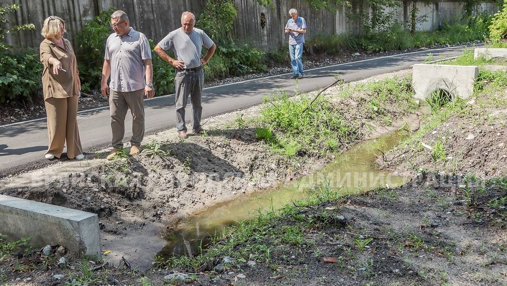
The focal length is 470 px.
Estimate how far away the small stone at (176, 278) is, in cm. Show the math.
Endpoints: (164, 276), (189, 278)
Physical span ≈ 20.5 cm
Span in pixels = √((189 - 164)² + (278 - 276)²) = 25 px
Depth = focal length · physical span / span in pixels = 470 · 20.5 / 25 = 385.4 cm
